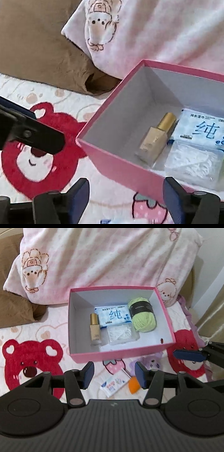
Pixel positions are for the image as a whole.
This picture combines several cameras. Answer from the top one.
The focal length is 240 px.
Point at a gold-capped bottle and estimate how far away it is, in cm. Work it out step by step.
Position in the image: (156, 138)
Opposite edges: (148, 131), (166, 142)
Size in pixels = √((166 - 148)² + (142 - 131)²) = 21 px
Physical size ≈ 3.8 cm
Depth = focal length × physical size / size in pixels = 240 × 3.8 / 21 = 43.4 cm
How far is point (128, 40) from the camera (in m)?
0.443
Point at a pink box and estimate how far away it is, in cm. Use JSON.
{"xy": [95, 154], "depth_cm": 34.6}
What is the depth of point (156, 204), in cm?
36.2
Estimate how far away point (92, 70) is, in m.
0.535
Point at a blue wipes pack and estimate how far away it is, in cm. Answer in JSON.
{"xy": [204, 129], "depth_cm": 40.4}
